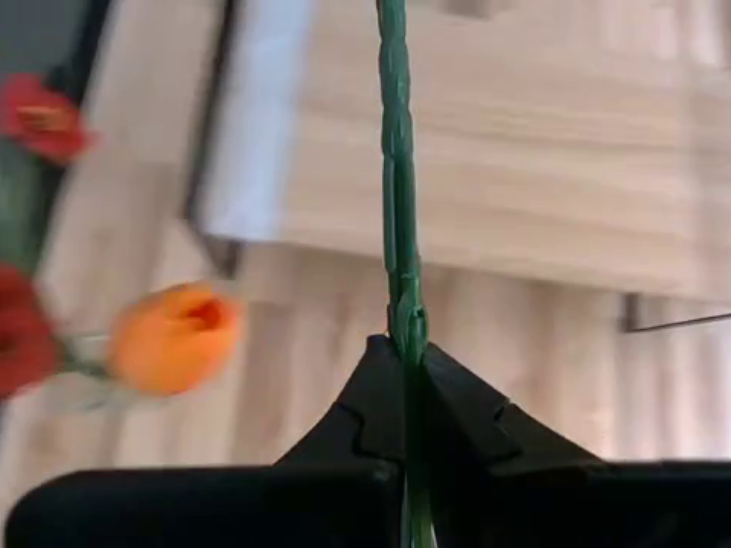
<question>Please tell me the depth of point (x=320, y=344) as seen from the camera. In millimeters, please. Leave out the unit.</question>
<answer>452</answer>
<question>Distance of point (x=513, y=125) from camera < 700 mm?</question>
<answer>Yes</answer>
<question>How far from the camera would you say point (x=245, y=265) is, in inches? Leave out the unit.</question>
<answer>18</answer>
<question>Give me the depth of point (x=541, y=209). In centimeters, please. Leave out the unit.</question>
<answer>35</answer>
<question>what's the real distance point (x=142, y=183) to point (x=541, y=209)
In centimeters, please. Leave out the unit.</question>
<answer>36</answer>
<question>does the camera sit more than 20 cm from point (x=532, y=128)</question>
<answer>Yes</answer>
